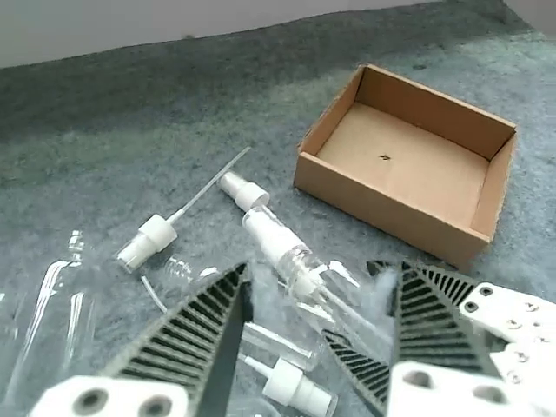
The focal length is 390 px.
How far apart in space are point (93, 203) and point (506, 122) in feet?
1.205

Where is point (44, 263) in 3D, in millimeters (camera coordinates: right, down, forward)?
(-164, 38, 277)

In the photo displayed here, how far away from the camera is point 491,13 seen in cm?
57.3

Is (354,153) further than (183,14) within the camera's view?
No

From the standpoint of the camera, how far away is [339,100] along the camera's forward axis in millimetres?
365

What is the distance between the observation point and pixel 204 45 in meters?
0.456

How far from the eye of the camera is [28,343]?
0.244 metres

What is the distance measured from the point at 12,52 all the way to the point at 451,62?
0.489 meters

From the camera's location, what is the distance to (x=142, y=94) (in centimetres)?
39.8

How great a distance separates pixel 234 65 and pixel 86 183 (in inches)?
8.36

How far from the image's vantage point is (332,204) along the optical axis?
1.101 feet

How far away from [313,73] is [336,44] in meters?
0.069

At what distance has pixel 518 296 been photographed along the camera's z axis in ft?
0.509

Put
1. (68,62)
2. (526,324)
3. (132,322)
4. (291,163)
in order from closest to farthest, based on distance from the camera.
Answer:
(526,324) → (132,322) → (291,163) → (68,62)

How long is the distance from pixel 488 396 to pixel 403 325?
0.025m

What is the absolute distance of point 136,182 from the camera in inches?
13.04

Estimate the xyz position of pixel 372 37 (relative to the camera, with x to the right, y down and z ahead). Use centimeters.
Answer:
(12.1, -21.9, 50.3)

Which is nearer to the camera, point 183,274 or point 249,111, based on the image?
point 183,274

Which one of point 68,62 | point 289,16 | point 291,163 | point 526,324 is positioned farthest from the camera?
point 289,16

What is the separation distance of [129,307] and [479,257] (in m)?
0.272

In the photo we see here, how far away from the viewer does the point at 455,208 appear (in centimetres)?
34.8

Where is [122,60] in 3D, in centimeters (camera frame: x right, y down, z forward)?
(-16.8, -16.1, 42.5)

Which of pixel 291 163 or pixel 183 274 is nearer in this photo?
pixel 183 274
